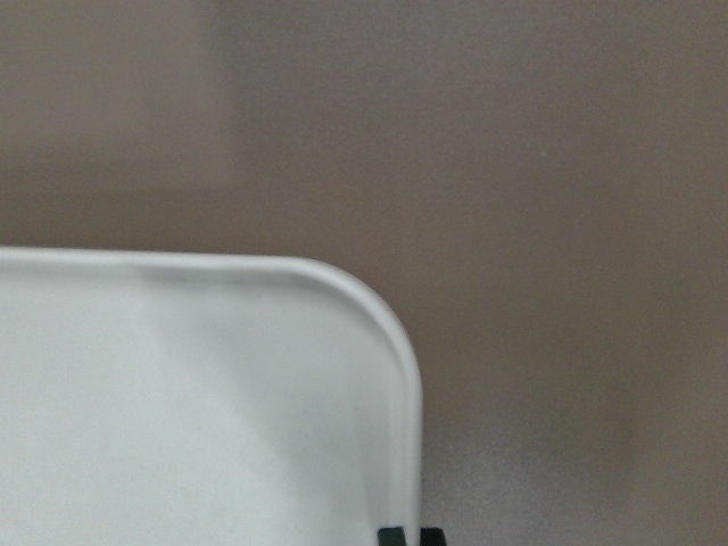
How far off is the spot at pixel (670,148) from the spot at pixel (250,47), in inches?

4.9in

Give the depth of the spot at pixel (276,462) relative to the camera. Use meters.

0.173m

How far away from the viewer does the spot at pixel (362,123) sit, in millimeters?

155mm

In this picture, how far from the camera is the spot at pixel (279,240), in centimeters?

16.5cm

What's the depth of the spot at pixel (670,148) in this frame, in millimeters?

148mm

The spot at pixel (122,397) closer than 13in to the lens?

yes

